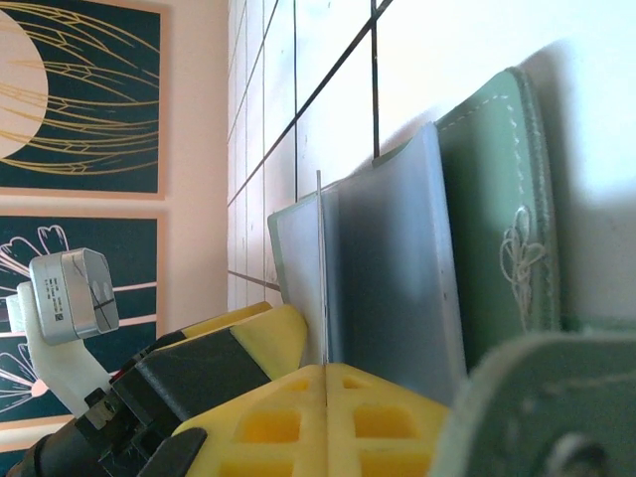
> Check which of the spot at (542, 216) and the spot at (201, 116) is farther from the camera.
The spot at (201, 116).
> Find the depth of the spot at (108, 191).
24.5 inches.
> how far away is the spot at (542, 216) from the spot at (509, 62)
1.3 inches.
